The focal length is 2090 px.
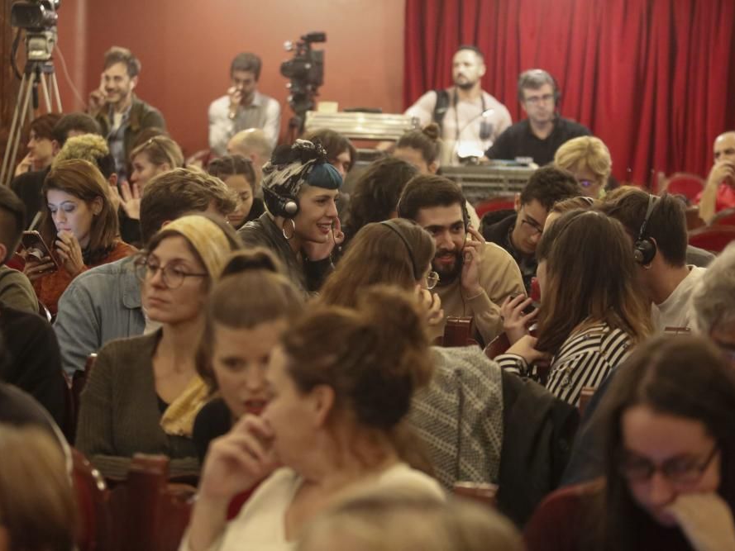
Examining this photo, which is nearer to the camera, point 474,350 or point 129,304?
point 474,350

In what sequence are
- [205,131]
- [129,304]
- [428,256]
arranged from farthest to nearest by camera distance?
[205,131], [129,304], [428,256]

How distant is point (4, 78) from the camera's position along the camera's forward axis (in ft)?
42.8

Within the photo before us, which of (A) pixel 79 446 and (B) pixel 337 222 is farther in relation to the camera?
(B) pixel 337 222

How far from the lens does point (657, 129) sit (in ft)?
55.9

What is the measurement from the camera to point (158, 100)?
57.8 feet

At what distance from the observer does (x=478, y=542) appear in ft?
5.41

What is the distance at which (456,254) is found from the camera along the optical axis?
6148 mm

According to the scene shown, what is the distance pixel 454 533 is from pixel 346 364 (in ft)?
3.39

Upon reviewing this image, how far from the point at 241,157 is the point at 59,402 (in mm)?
3963

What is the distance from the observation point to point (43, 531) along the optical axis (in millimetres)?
2285

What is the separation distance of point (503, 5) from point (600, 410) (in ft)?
47.8

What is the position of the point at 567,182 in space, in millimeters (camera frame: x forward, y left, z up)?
(6931, -665, 308)

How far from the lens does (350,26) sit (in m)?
17.5

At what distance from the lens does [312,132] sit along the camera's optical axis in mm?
9507

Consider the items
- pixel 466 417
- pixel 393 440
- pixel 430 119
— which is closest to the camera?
pixel 393 440

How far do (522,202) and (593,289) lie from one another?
263cm

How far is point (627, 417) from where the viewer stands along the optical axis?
256 cm

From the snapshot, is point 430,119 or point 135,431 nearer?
point 135,431

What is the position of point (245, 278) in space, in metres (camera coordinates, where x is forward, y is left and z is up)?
(3.51, 0.20, -0.01)

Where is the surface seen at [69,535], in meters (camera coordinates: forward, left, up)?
(2.35, 0.34, -0.29)

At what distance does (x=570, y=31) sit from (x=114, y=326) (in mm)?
11814

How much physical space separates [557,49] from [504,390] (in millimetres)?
13394
